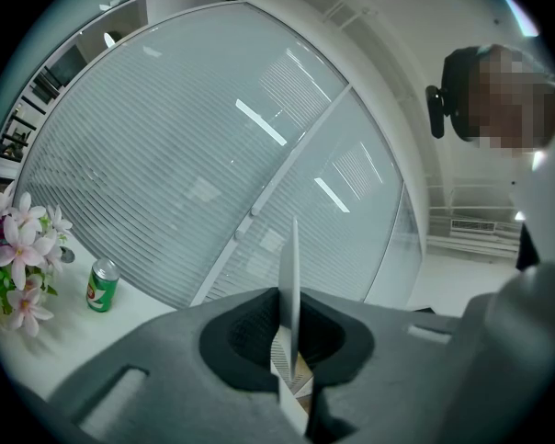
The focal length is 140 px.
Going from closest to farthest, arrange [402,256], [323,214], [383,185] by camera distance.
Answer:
[323,214] → [383,185] → [402,256]

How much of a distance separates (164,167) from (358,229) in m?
1.012

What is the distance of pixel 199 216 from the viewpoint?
43.4 cm

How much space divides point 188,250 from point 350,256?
84.1 cm

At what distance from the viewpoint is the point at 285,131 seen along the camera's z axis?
0.540 meters

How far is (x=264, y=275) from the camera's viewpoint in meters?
0.546

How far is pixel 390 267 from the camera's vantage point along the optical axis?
1125 mm

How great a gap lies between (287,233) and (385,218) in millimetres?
944

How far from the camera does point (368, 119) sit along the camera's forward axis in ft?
2.713

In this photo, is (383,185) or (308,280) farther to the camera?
(383,185)

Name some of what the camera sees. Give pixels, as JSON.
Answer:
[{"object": "plate", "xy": [290, 260]}]

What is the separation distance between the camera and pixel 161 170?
0.364m

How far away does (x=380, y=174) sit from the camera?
910mm

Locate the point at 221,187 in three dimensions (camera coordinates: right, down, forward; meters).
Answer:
(-0.193, -0.118, 0.458)

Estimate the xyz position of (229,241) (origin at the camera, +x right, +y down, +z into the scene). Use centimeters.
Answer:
(-16.4, 6.5, 45.7)

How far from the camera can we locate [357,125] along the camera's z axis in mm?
764

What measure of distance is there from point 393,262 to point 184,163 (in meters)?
1.801

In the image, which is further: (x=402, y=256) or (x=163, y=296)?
(x=402, y=256)
